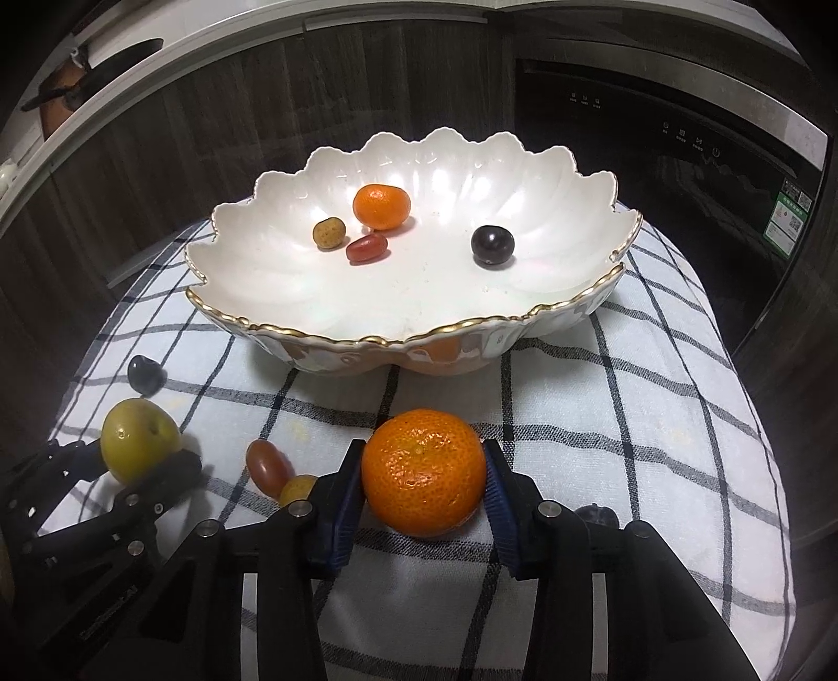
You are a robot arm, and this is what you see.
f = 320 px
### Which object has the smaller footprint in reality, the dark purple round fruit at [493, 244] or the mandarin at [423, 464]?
The dark purple round fruit

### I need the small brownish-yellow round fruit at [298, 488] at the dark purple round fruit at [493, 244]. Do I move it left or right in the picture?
Right

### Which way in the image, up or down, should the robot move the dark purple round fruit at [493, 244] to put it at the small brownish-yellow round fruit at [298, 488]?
Down

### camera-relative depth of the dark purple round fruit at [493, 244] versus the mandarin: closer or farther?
Farther

